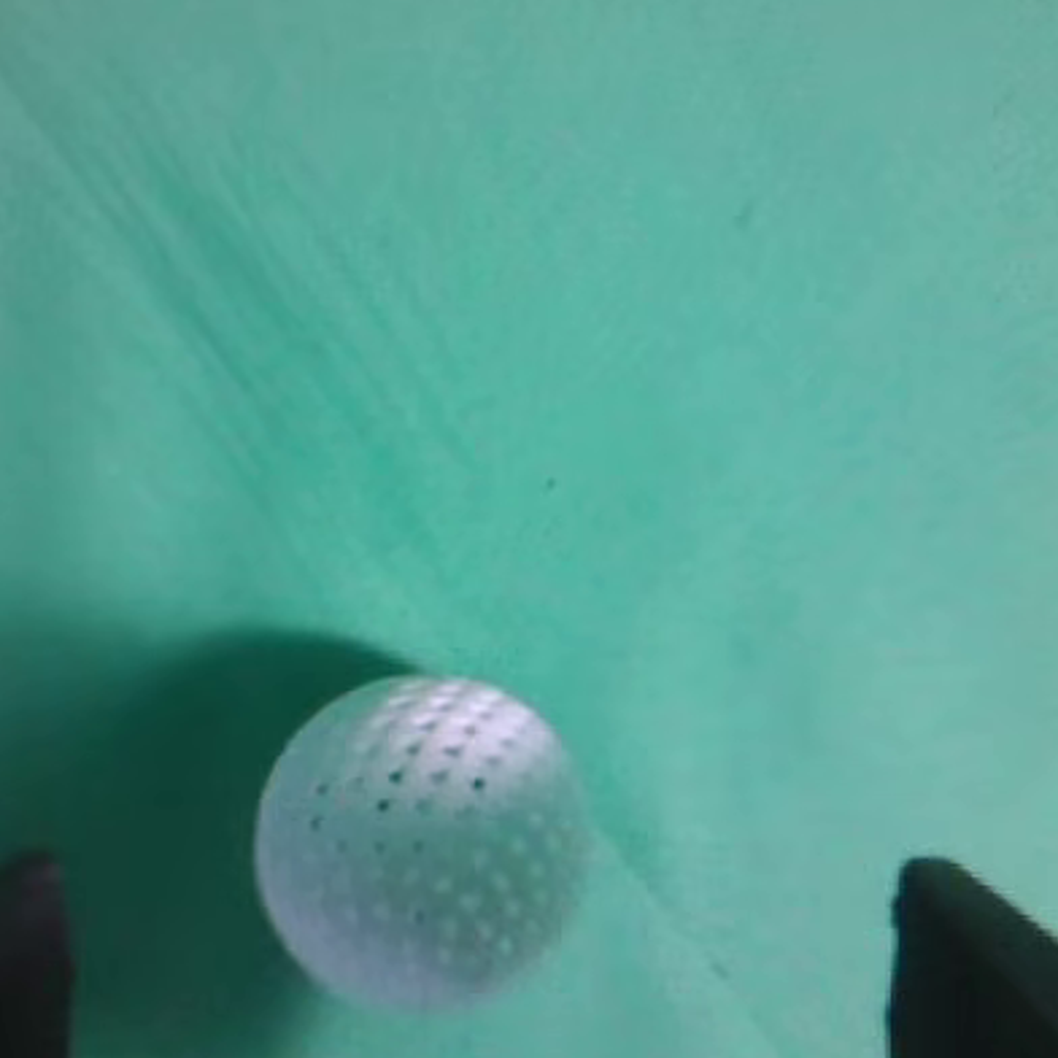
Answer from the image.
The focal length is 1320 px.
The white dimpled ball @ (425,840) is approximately 4.0 centimetres in width.
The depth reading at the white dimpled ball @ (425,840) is 15.1 centimetres.
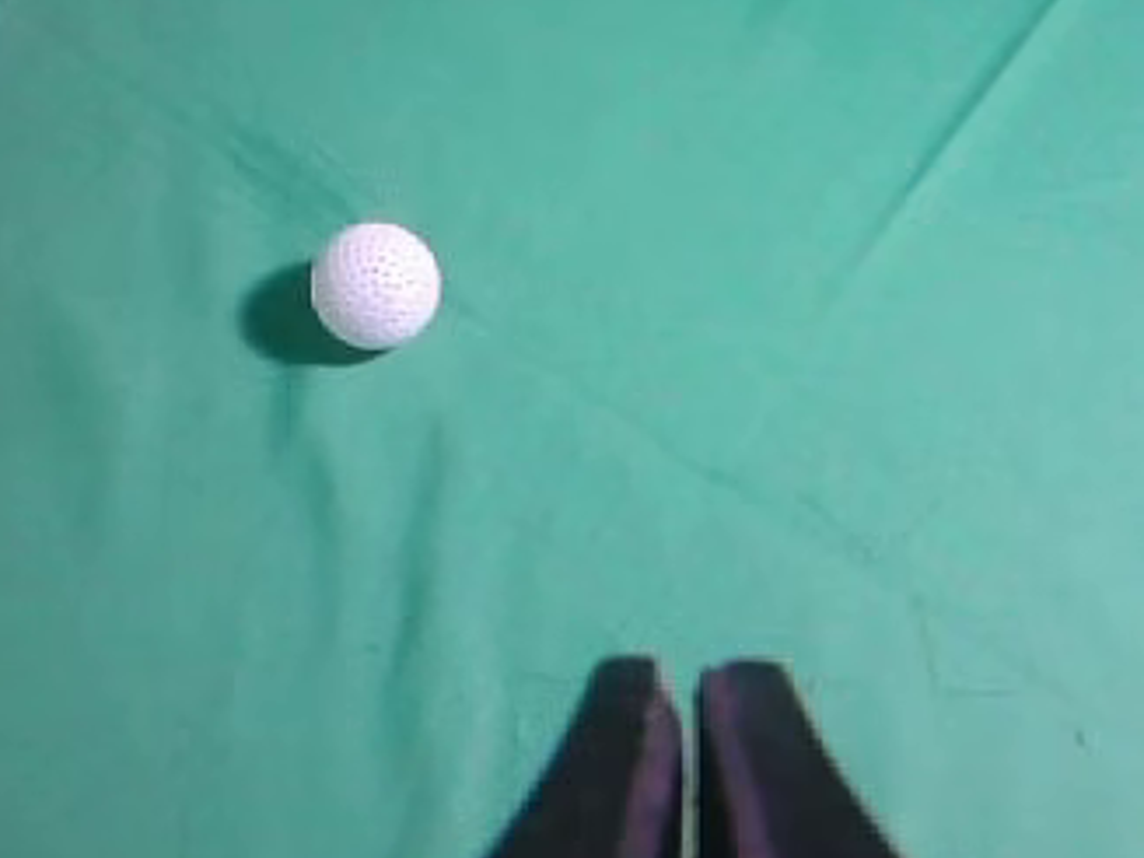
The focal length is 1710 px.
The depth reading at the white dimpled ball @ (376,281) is 53.6 centimetres.
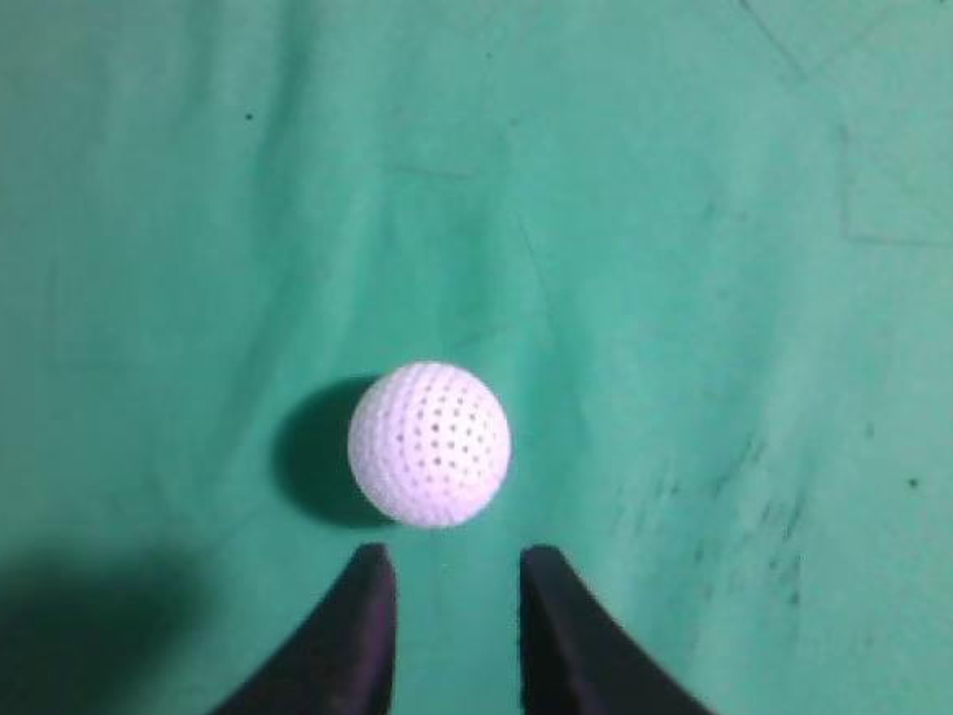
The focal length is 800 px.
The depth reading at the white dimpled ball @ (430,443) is 19.0 centimetres.
